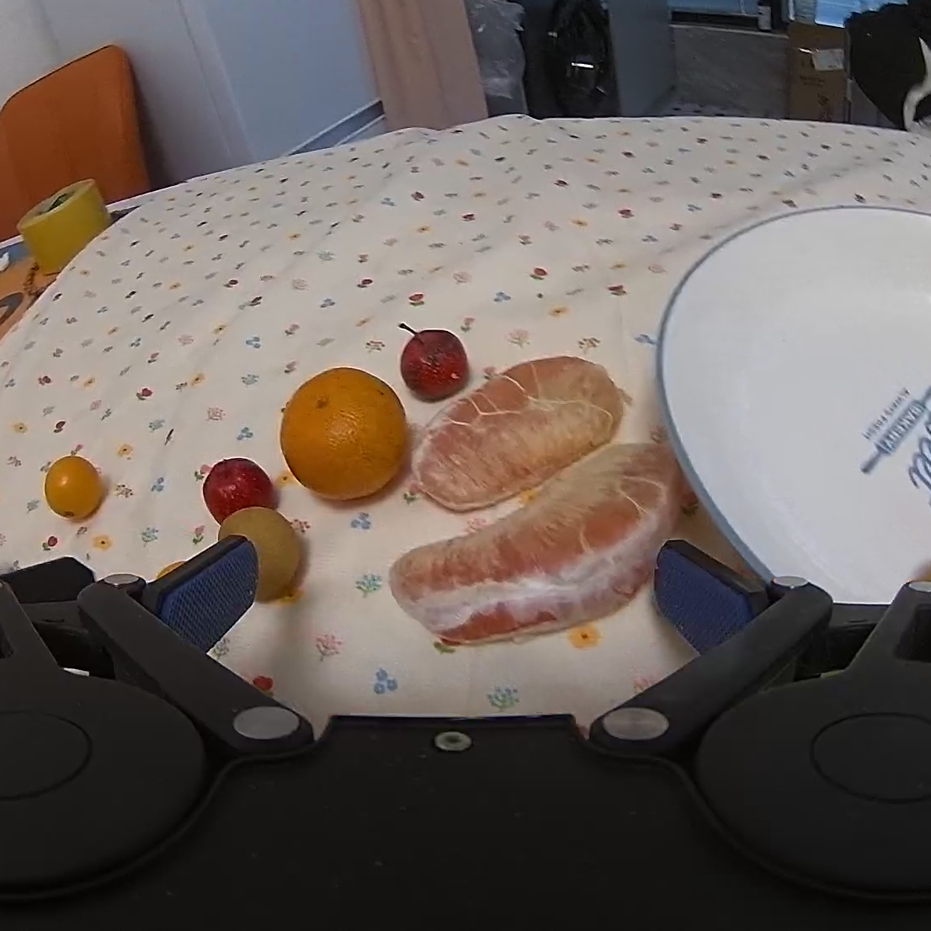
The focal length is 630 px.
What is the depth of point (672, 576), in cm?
11.9
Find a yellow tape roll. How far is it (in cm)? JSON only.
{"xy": [71, 218], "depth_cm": 43.2}
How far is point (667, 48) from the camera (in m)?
2.225
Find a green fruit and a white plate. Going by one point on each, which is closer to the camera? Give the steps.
Green fruit: pixel (273, 526), depth ≈ 17.9 cm
White plate: pixel (820, 332), depth ≈ 20.4 cm
Compare the depths: 17.9 < 20.4
Closer to the camera: green fruit
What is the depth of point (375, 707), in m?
0.151
